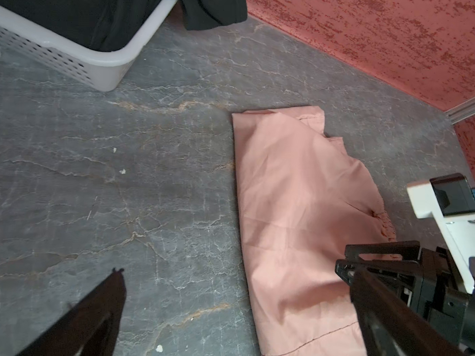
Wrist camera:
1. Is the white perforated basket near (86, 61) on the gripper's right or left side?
left
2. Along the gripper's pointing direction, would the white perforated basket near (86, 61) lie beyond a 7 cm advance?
yes
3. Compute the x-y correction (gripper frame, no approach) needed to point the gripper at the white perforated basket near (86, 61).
left by 13.6 cm / up by 6.4 cm
